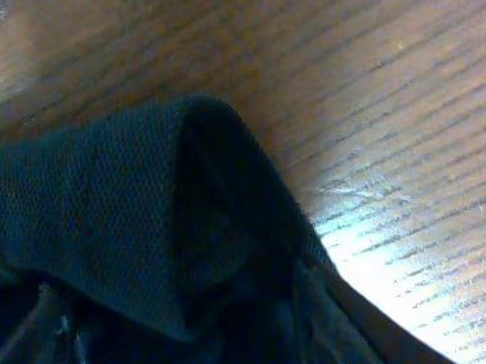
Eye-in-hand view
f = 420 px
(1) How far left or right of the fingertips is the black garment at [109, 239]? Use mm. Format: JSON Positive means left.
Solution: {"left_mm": 13}
